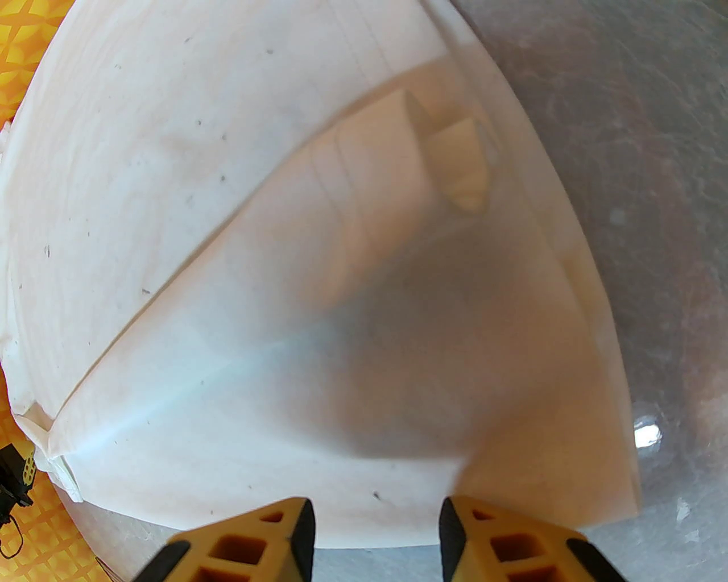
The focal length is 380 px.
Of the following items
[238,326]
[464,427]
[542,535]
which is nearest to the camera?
[542,535]

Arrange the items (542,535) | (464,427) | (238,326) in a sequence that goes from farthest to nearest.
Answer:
1. (238,326)
2. (464,427)
3. (542,535)

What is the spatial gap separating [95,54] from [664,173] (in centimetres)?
25.7

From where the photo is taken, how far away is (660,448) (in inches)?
2.58

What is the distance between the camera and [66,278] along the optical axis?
0.169 metres

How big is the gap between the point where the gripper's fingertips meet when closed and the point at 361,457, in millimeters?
14

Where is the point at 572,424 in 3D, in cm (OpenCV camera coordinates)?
(4.8, 2.7, 7.6)

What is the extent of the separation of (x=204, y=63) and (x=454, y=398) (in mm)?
128

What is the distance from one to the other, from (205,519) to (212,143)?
16.2 centimetres

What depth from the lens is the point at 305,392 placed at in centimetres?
10.4

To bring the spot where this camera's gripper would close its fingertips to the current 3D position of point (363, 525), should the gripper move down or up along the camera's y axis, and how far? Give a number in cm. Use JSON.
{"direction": "down", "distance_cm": 2.0}

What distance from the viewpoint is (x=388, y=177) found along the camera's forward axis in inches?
3.12

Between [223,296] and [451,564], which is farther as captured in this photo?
[223,296]

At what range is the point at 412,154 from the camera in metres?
0.076

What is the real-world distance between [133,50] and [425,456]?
19.8 centimetres

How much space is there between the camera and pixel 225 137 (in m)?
0.100

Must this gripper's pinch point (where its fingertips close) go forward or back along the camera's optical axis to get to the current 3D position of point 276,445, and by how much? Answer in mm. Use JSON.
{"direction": "forward", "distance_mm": 25}

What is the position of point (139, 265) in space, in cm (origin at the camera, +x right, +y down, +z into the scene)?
(-8.8, -1.8, 12.9)

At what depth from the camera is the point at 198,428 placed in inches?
5.18

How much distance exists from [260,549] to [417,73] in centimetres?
11.2

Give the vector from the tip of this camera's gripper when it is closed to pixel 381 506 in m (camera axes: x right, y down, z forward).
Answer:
(0.003, 0.010, 0.013)

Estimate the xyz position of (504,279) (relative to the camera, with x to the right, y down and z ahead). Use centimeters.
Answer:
(2.9, -0.6, 7.7)

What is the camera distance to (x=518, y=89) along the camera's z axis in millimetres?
66

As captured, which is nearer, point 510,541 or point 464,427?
point 510,541

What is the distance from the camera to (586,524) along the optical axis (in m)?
0.078

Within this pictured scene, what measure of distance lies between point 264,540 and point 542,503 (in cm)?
7.0

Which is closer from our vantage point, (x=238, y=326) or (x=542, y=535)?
(x=542, y=535)
